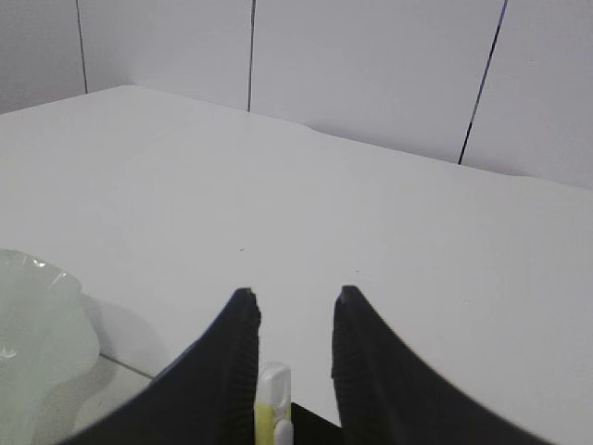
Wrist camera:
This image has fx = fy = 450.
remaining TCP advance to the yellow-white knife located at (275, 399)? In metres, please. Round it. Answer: roughly 0.03 metres
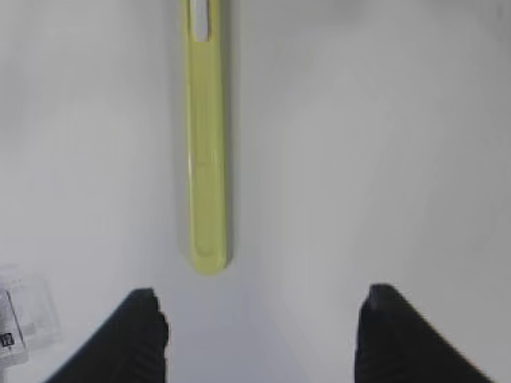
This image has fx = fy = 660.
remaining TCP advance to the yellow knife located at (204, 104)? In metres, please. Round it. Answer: roughly 0.14 metres
